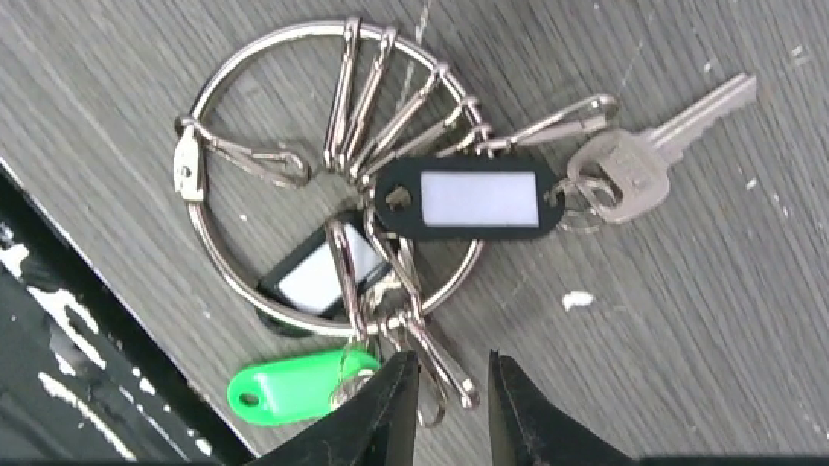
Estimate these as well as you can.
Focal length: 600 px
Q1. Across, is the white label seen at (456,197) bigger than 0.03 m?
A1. No.

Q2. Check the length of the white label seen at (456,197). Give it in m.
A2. Roughly 0.029 m.

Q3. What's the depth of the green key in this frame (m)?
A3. Roughly 0.182 m.

